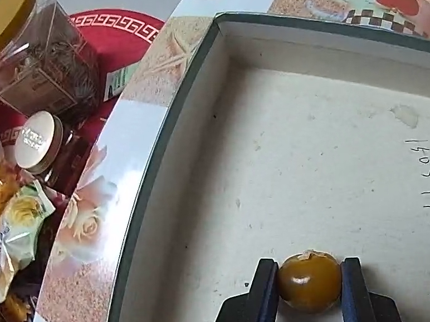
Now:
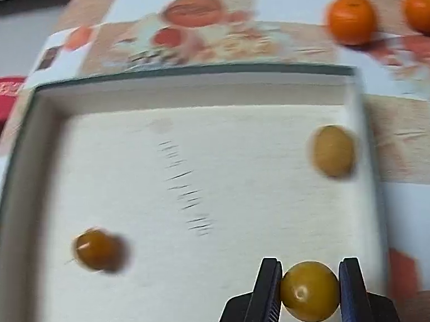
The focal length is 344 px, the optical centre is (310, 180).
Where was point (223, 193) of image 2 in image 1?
out of view
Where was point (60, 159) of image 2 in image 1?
[245, 125]
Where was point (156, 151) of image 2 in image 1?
[406, 149]
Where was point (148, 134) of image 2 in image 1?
[393, 123]
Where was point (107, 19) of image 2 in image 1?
out of view
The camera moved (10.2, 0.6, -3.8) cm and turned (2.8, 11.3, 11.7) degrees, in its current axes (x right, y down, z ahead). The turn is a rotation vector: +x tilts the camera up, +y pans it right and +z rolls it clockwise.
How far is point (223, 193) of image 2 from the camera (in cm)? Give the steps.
Match in image 1: out of view, so can't triangulate
Depth ≈ 18.5 cm
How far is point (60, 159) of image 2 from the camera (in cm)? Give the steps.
Match in image 1: (245, 125)
Lens distortion: too large to triangulate
Depth ≈ 18.2 cm
